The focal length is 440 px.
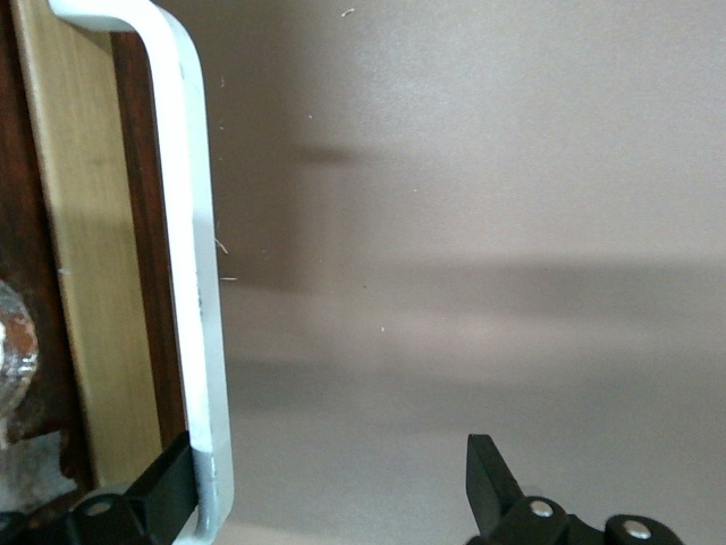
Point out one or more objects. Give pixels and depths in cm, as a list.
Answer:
- handle bar (187,226): 11.9 cm

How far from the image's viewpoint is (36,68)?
0.405ft

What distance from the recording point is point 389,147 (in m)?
0.240

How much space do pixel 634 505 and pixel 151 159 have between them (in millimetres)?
314

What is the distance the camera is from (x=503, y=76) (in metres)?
0.220

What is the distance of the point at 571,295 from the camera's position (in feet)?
0.784

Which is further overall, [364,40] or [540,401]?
[540,401]

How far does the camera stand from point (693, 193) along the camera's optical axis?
0.215 m

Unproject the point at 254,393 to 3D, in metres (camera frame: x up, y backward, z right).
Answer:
(-0.079, -0.299, -0.076)

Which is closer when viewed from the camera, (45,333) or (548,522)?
(548,522)

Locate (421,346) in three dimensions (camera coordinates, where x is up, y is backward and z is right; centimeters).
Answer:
(-4.2, -26.5, 3.3)

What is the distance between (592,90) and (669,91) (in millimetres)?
34

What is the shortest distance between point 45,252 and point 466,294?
196mm

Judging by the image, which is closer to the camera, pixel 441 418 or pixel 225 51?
pixel 225 51

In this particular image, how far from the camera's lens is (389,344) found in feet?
0.882

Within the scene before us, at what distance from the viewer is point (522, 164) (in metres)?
0.228

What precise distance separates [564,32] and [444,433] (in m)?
0.230

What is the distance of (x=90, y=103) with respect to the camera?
13.7 cm
